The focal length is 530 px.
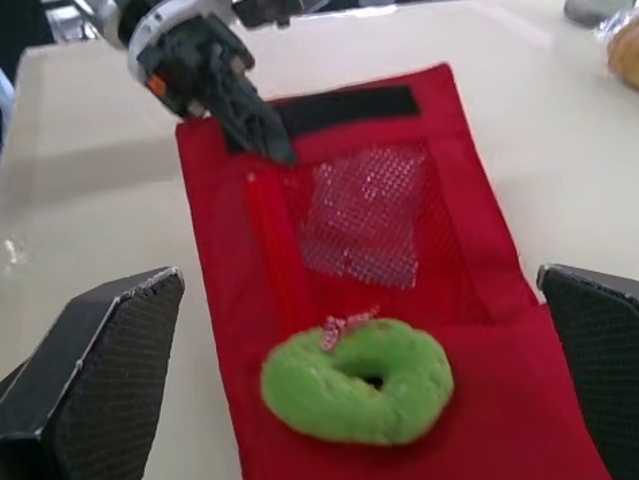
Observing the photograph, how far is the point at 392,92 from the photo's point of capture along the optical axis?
0.34m

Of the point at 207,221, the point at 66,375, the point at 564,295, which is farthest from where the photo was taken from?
the point at 207,221

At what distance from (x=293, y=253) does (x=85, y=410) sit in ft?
0.76

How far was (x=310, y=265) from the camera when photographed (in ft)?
0.97

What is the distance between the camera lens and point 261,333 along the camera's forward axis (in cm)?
26.7

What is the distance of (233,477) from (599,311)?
0.627ft

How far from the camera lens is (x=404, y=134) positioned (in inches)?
12.73

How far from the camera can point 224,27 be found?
1.099 feet

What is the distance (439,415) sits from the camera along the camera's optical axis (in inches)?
8.45

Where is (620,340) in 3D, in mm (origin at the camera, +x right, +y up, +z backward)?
(43, -14, -76)

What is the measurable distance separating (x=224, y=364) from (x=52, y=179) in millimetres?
239

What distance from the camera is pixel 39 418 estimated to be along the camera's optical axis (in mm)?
55

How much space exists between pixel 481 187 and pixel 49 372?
28.8 cm

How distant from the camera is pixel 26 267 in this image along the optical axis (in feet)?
1.10

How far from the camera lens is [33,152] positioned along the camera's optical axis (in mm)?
429

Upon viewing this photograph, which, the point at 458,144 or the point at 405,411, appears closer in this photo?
the point at 405,411

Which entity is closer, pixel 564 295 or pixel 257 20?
pixel 564 295

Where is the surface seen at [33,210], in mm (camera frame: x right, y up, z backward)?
(-208, 22, -375)

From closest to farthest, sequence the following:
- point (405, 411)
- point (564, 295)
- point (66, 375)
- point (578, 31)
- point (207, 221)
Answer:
1. point (66, 375)
2. point (564, 295)
3. point (405, 411)
4. point (207, 221)
5. point (578, 31)

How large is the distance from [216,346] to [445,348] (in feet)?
0.38

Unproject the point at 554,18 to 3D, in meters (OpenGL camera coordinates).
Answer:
(0.305, 0.288, -0.695)

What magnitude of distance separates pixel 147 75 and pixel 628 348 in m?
0.32
